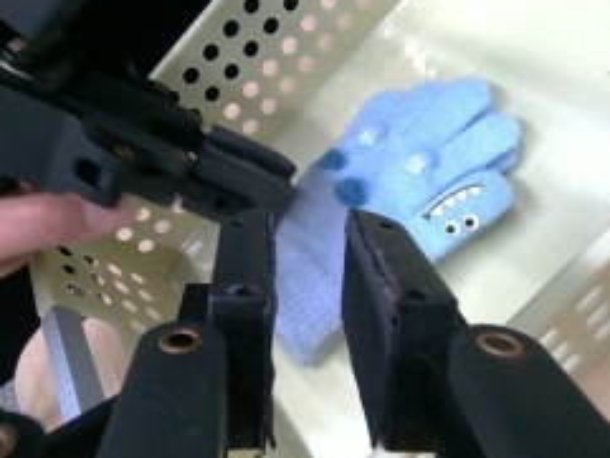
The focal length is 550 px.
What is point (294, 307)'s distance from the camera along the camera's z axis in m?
0.231

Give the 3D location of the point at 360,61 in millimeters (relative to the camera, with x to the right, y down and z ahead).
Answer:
(30, -91, 302)

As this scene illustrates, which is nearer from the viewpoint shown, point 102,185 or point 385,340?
point 385,340

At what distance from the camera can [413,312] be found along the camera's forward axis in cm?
7.0

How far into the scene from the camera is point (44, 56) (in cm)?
18.1

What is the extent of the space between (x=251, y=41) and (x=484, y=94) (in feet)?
0.387

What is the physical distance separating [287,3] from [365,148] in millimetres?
93

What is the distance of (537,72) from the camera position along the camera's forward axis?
0.240m

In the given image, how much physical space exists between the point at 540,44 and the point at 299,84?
11.8 cm

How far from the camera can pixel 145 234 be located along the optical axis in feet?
0.995

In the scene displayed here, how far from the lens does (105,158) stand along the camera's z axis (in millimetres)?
165

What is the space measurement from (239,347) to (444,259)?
167 mm

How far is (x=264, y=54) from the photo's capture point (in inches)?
11.05

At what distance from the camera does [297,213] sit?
24.2cm

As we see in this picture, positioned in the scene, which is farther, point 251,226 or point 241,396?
point 251,226

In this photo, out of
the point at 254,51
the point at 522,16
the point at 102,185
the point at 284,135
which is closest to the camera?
the point at 102,185

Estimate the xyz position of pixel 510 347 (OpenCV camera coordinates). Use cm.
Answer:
(2.3, 1.3, 6.4)

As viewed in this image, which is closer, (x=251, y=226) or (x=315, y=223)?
(x=251, y=226)

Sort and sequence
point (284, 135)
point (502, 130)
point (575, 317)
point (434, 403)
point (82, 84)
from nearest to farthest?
1. point (434, 403)
2. point (575, 317)
3. point (82, 84)
4. point (502, 130)
5. point (284, 135)

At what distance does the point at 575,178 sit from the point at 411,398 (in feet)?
0.551

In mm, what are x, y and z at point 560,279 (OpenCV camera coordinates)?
(54, 11, 122)

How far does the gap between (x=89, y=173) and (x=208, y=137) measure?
0.058 metres

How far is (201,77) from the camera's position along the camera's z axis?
26.8 centimetres
